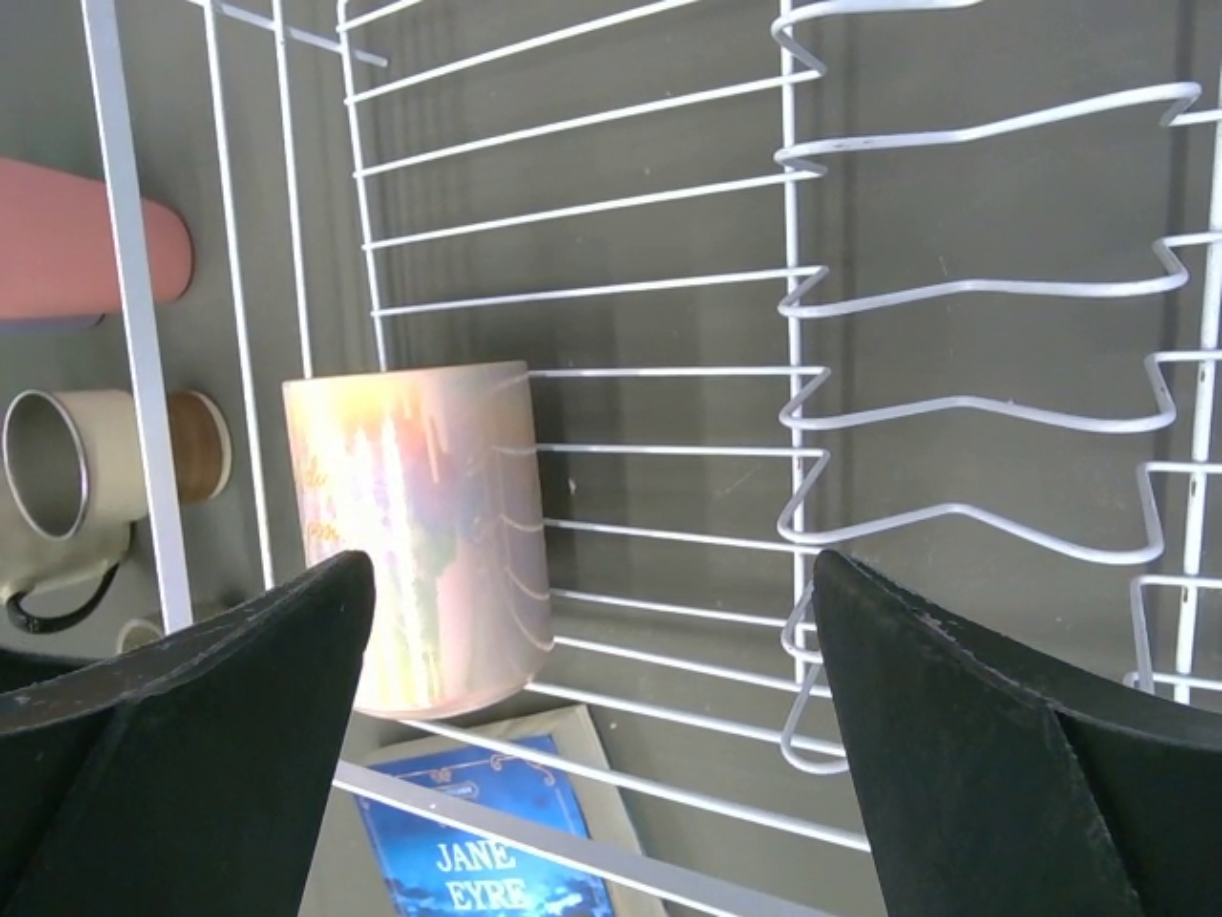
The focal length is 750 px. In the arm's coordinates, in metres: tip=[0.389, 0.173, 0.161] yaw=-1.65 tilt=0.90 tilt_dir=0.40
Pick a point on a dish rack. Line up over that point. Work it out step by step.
Dish rack: at (804, 161)
Spot straight below the gripper: (790, 487)
Error right in the image ≈ 0.004 m
Error up in the image ≈ 0.112 m
Image right, in the arm's axes = (cos(yaw), sin(yaw)) = (cos(-1.65), sin(-1.65)) = (-0.079, -0.997)
Image up, in the arm's axes = (-sin(yaw), cos(yaw)) = (0.997, -0.079)
Move = error right · image right + error up · image up = 0.004 · (-0.079, -0.997) + 0.112 · (0.997, -0.079) = (0.111, -0.013) m
Goal = tip + move = (0.389, 0.173) + (0.111, -0.013) = (0.500, 0.160) m
Length of the move = √(0.111² + (-0.013)²) = 0.112 m
Lined up before the move (within 0.02 m)? 0.112 ≥ 0.02, so no
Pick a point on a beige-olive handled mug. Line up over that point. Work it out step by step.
Beige-olive handled mug: at (48, 467)
Spot straight below the gripper: (790, 487)
Error right in the image ≈ -0.386 m
Error up in the image ≈ -0.011 m, ignoring height (the point only appears above the landing spot because of the viewpoint)
Image right, in the arm's axes = (cos(yaw), sin(yaw)) = (cos(-1.65), sin(-1.65)) = (-0.079, -0.997)
Image up, in the arm's axes = (-sin(yaw), cos(yaw)) = (0.997, -0.079)
Move = error right · image right + error up · image up = -0.386 · (-0.079, -0.997) + (-0.011) · (0.997, -0.079) = (0.020, 0.386) m
Goal = tip + move = (0.389, 0.173) + (0.020, 0.386) = (0.409, 0.559) m
Length of the move = √(0.020² + 0.386²) = 0.387 m
Lined up before the move (within 0.02 m)? 0.387 ≥ 0.02, so no
